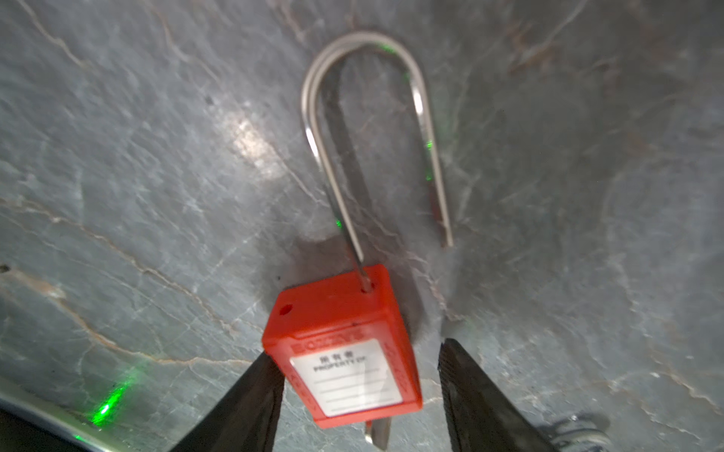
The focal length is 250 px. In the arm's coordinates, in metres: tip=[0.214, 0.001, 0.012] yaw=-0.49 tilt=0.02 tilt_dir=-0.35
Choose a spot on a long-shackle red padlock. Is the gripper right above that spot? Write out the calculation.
Long-shackle red padlock: at (344, 344)
Going straight down, the gripper lands at: (359, 360)
Error right in the picture: about -0.004 m
Error up in the picture: about 0.025 m
Picture right, in the arm's axes = (cos(yaw), sin(yaw)) = (cos(-0.49), sin(-0.49)) = (0.882, -0.471)
Picture up, in the arm's axes = (-sin(yaw), cos(yaw)) = (0.471, 0.882)
Move = error right * picture right + error up * picture up = -0.004 * (0.882, -0.471) + 0.025 * (0.471, 0.882) = (0.008, 0.024) m
Goal = tip + move = (0.214, 0.001) + (0.008, 0.024) = (0.222, 0.025) m
Length of the move = sqrt(0.008^2 + 0.024^2) = 0.025 m
Lined up (within 0.02 m)? 0.025 >= 0.02, so no
